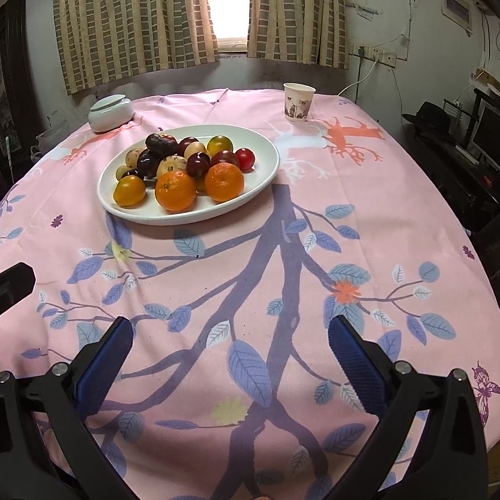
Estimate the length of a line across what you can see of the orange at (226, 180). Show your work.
Real size ~ 4.4 cm
Edges: (205, 187), (243, 175)
Apparent size = sqrt((243 - 205)**2 + (187 - 175)**2) = 40 px
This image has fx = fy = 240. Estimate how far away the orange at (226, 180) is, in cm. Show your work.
Depth = focal length * real size / apparent size = 240 * 4.4 / 40 = 26.4 cm
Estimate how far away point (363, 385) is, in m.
0.070
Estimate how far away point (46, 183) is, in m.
0.372
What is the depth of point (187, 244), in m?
0.245
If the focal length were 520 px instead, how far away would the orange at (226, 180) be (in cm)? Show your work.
Depth = focal length * real size / apparent size = 520 * 4.4 / 40 = 57.2 cm
